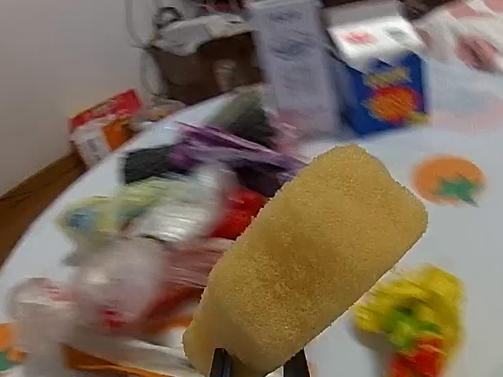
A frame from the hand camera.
- Give me the width of the yellow sponge @ (343,221), please. In cm, please.
= 2.9
- How far does the yellow sponge @ (343,221) lie from the point of view of this shot (cm)?
= 9.2
